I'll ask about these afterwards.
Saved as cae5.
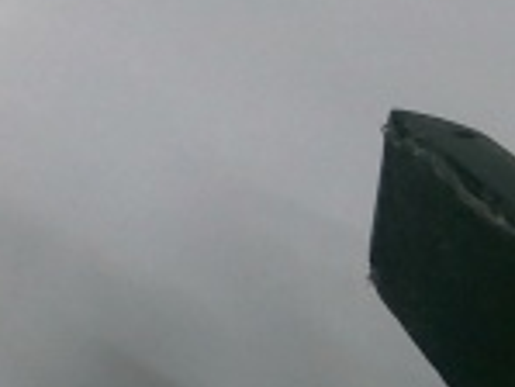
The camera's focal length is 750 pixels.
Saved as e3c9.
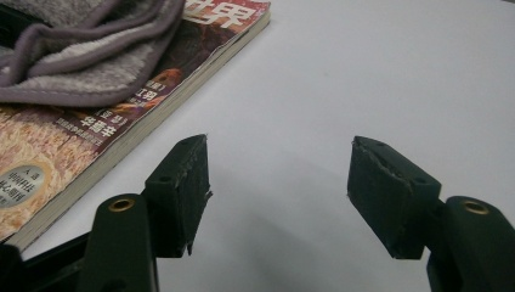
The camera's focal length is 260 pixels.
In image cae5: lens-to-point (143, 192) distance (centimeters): 15.2
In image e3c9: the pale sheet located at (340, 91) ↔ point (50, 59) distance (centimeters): 18.3
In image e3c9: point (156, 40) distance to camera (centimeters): 18.0
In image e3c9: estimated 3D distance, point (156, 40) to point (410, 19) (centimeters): 25.2
